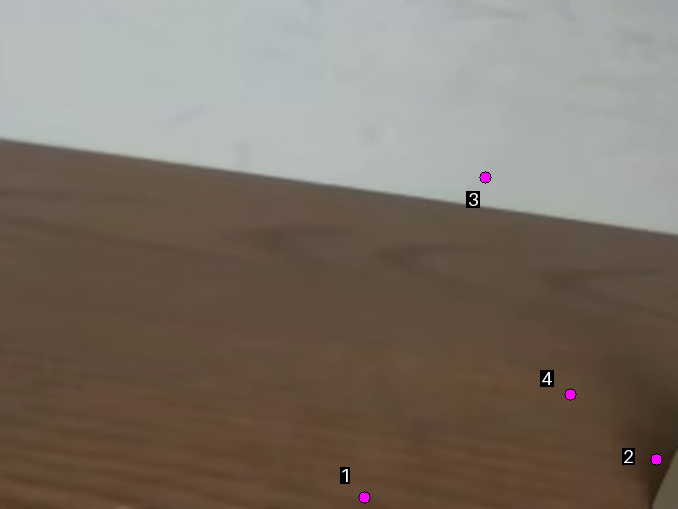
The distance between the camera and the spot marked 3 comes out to 0.616 m.
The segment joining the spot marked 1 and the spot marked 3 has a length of 0.334 m.
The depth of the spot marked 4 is 0.424 m.
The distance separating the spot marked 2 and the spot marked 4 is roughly 0.058 m.
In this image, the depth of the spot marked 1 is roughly 0.340 m.
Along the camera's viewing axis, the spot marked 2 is 0.384 m out.
